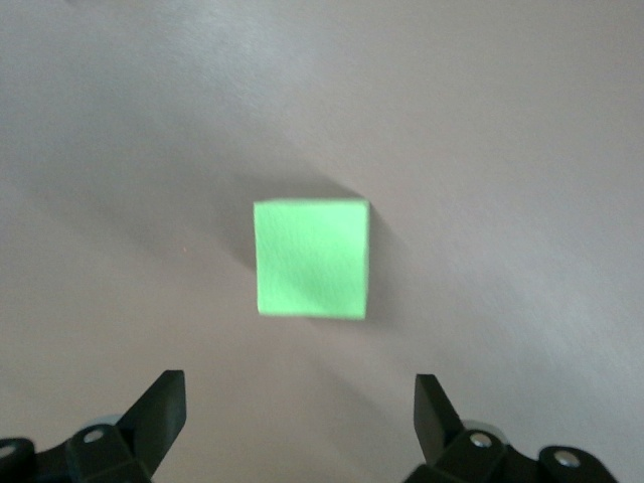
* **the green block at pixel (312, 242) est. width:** 0.059m
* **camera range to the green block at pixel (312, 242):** 0.205m
